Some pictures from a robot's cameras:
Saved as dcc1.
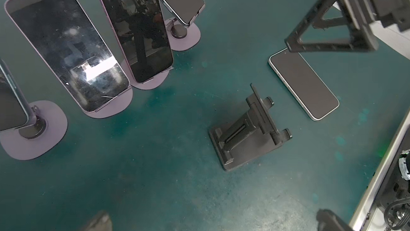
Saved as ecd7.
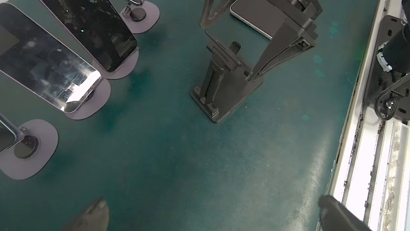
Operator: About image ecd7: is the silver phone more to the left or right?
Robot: Left.
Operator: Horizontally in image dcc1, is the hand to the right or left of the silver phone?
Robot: Left.
